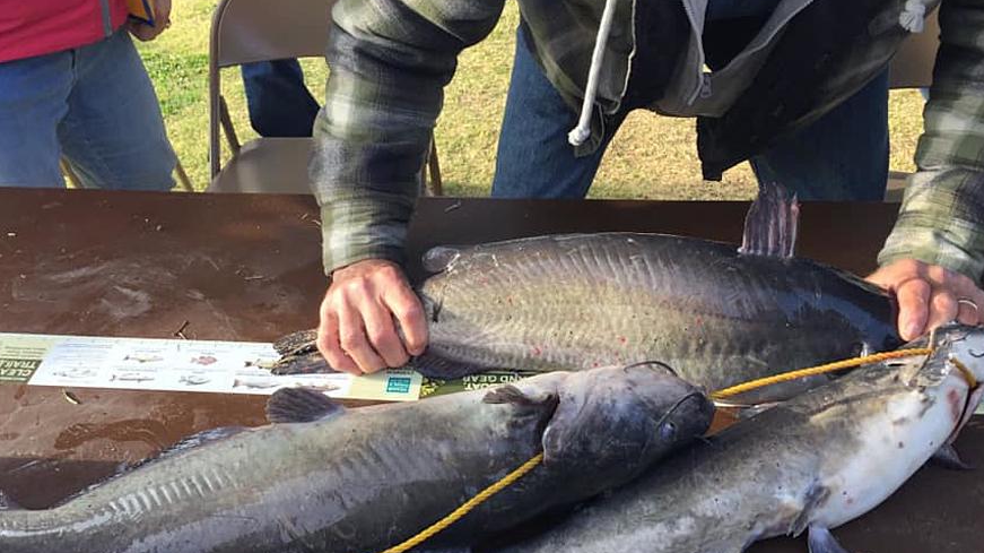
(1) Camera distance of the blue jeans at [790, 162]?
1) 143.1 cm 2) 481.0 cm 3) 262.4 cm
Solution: 1)
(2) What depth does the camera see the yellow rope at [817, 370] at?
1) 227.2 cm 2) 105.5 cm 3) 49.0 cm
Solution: 2)
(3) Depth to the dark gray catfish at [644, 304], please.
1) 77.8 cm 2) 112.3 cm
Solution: 2)
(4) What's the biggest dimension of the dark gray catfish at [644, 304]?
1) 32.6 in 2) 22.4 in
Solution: 2)
